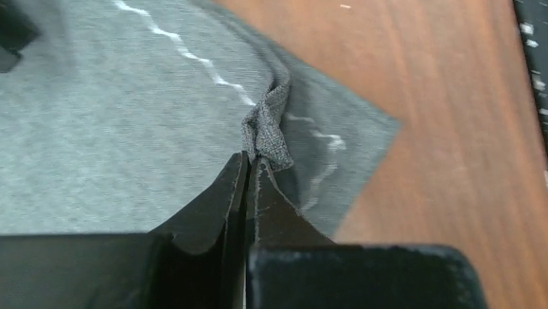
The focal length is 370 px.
The napkin located at 104,110 closer than 5.8cm to the fingertips? (yes/no) -> No.
